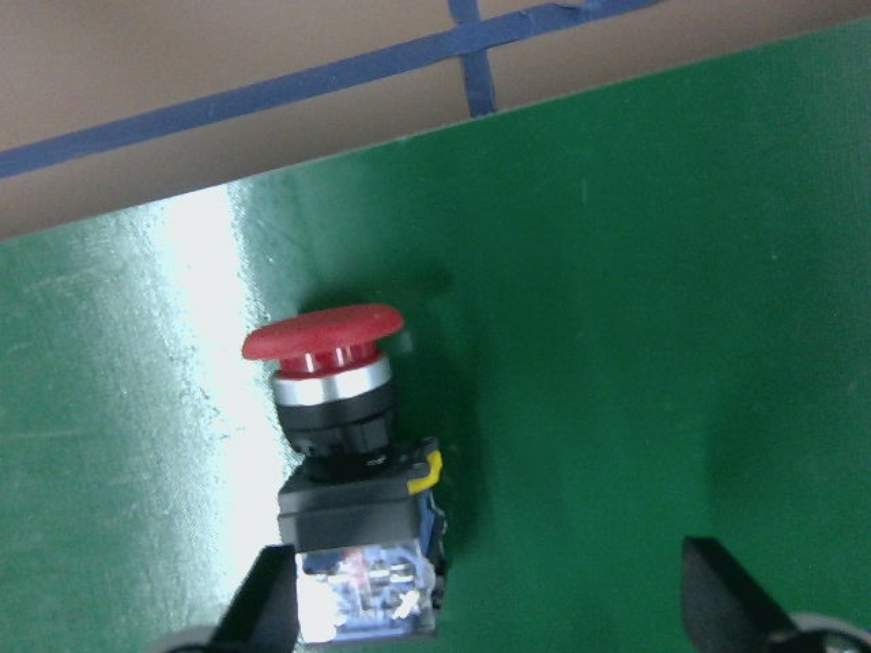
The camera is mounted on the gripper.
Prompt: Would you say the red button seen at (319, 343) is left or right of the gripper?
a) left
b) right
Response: a) left

